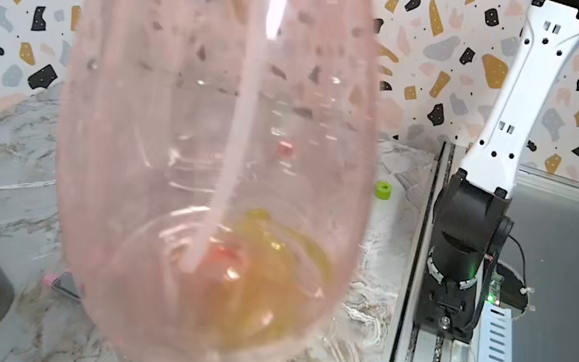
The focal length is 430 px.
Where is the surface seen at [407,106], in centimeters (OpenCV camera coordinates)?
(23.0, -13.3, 79.5)

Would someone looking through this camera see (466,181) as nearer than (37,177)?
Yes

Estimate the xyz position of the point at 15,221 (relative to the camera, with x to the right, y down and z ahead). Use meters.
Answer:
(-0.336, 0.047, 0.607)

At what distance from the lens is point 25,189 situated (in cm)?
65.3

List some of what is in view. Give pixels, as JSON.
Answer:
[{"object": "thin dip tube", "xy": [232, 144]}]

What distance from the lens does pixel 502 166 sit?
1.420 ft

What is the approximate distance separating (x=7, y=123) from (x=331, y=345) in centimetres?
62.1

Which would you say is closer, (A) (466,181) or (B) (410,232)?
(A) (466,181)

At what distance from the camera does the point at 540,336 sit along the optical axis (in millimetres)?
488

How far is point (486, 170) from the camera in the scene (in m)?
0.441

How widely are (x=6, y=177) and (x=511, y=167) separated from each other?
26.27 inches

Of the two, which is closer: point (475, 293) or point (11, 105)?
point (475, 293)

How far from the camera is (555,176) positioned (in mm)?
733

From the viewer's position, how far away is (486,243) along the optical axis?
1.506 ft

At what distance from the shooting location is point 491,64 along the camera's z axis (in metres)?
0.695

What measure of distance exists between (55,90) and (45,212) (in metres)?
0.313

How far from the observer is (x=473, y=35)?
26.89 inches

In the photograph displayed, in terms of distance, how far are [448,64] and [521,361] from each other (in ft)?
1.538
